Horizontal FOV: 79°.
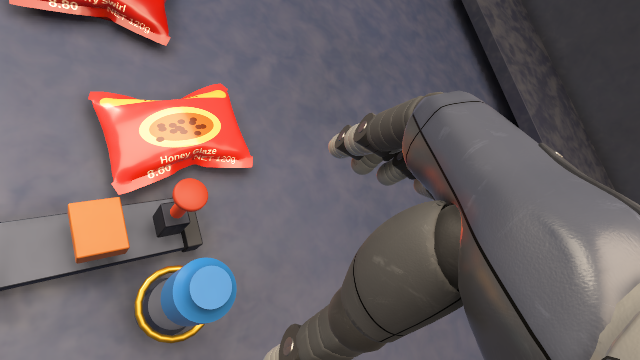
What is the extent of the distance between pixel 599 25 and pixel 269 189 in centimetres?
113.0

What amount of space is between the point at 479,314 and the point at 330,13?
0.88 m

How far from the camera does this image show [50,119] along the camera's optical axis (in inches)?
19.27

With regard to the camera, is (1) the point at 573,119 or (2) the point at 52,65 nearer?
(2) the point at 52,65

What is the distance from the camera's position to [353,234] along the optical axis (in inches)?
26.69

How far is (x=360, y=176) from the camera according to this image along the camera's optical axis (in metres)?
0.73

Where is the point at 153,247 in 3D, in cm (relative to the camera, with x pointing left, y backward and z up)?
(20.8, -48.3, -8.4)

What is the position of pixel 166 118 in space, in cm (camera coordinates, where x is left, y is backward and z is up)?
(20.5, -51.5, 8.2)

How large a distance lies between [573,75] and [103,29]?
4.174 ft

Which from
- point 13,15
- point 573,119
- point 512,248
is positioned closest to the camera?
point 512,248

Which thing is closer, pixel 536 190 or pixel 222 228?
pixel 536 190

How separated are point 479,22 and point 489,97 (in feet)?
0.71

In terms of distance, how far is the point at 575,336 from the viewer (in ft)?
0.21

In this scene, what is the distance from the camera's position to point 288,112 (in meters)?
0.70

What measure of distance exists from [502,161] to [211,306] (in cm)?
28.7

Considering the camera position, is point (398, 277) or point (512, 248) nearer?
point (512, 248)

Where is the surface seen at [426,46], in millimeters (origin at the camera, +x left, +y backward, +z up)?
(-283, -1026, 354)

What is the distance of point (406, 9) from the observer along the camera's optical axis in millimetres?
1039

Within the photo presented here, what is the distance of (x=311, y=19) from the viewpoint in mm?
821

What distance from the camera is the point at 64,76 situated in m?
0.52

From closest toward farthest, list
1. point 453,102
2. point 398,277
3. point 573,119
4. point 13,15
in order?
point 398,277 < point 453,102 < point 13,15 < point 573,119

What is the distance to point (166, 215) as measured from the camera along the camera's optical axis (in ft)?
1.49

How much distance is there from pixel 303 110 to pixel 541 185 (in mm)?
654
